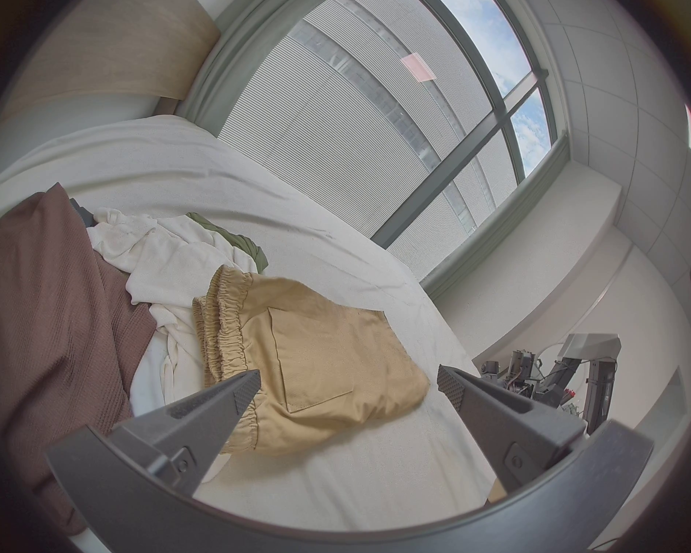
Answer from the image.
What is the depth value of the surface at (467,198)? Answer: 1.40 m.
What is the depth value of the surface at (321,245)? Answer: 0.62 m.
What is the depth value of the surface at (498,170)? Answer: 1.28 m.
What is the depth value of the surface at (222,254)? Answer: 0.24 m.
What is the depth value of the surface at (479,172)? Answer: 1.26 m.
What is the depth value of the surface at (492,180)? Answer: 1.33 m.
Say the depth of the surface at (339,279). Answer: 0.54 m.
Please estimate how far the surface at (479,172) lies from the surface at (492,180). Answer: 0.22 m.
